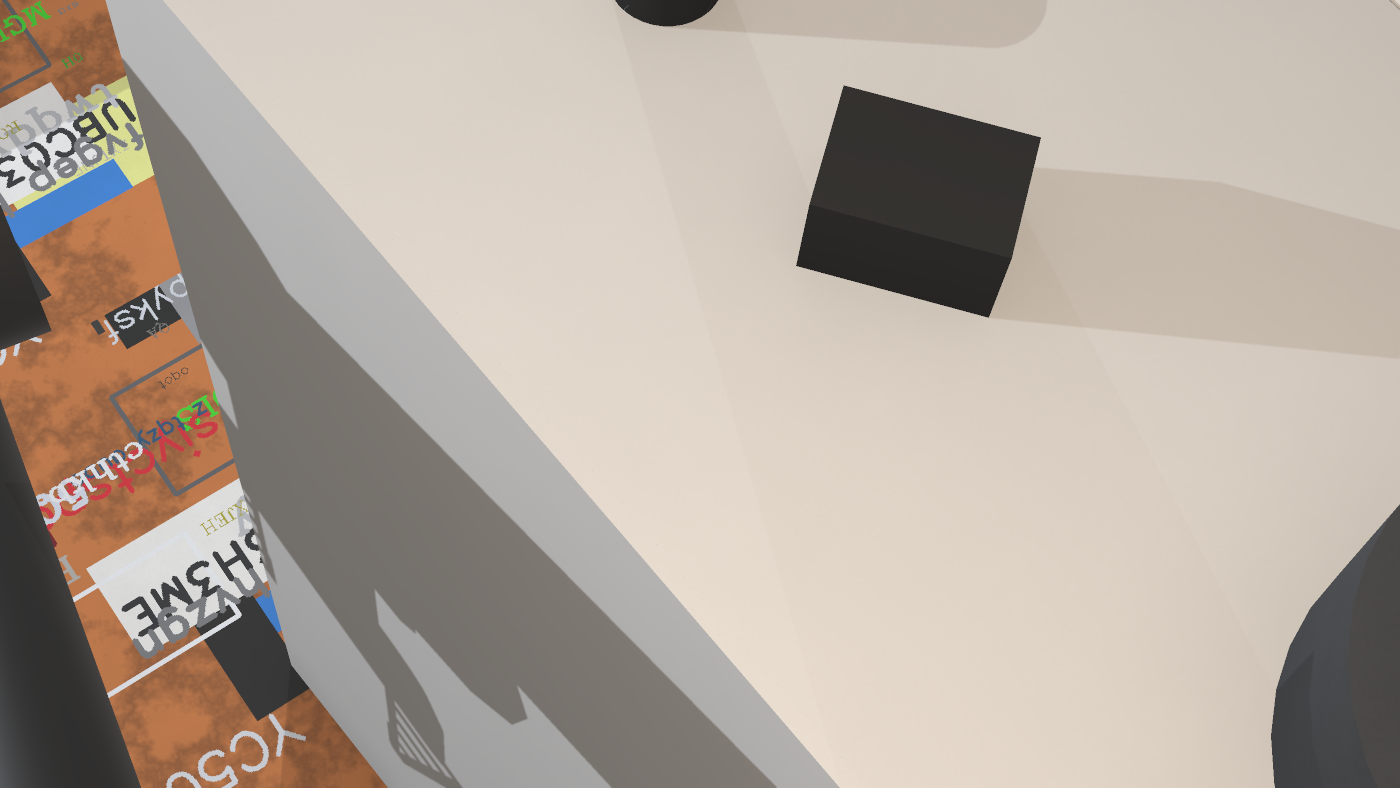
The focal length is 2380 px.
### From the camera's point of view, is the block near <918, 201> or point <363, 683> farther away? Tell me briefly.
It would be point <363, 683>.

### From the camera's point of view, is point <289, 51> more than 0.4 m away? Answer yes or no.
yes

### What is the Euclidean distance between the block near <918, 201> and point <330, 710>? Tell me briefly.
Estimated: 0.573 m.

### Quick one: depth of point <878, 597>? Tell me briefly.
I'd say 0.470 m.

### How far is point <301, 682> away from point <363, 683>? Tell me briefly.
roughly 0.141 m

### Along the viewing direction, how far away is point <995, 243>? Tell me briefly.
Looks like 0.475 m.

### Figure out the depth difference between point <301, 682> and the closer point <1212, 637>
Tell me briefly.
Looks like 0.531 m.

